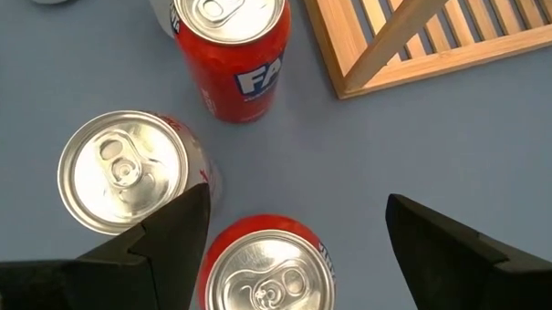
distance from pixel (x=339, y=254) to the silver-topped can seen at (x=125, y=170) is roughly 0.182 m
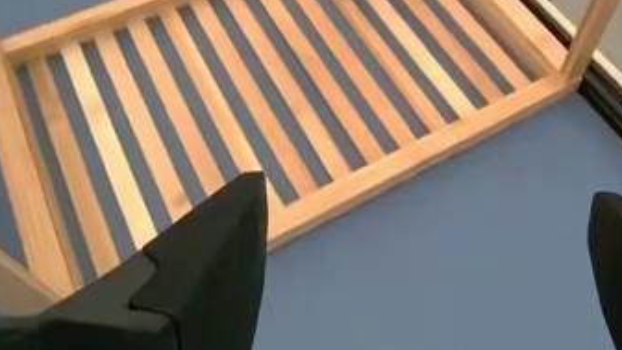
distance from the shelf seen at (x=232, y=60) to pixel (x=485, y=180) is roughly 0.218 m
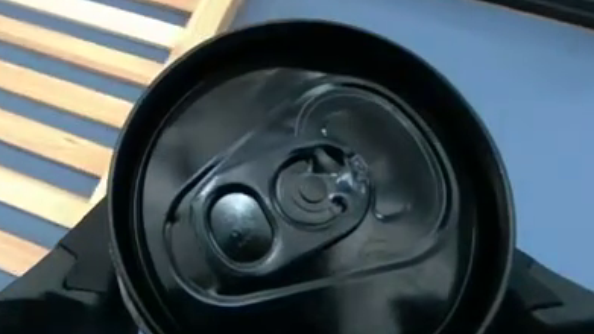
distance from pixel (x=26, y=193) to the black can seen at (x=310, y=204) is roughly 0.192 m
